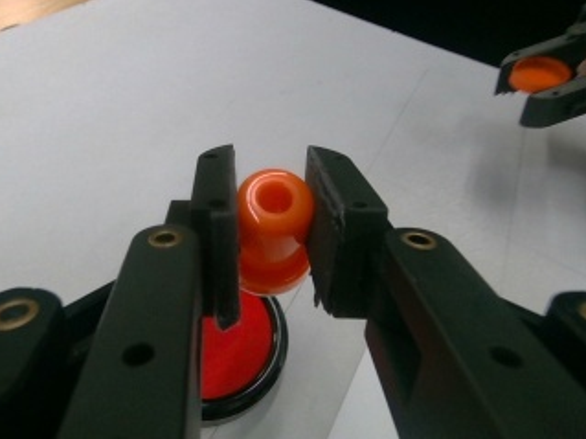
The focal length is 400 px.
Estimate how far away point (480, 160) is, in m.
0.287
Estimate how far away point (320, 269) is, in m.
0.089
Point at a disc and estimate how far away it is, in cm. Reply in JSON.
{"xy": [540, 74], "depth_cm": 21.8}
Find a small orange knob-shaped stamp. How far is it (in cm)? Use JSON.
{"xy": [274, 239], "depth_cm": 9.5}
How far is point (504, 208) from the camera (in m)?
0.255
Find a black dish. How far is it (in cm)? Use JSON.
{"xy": [241, 346], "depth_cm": 15.6}
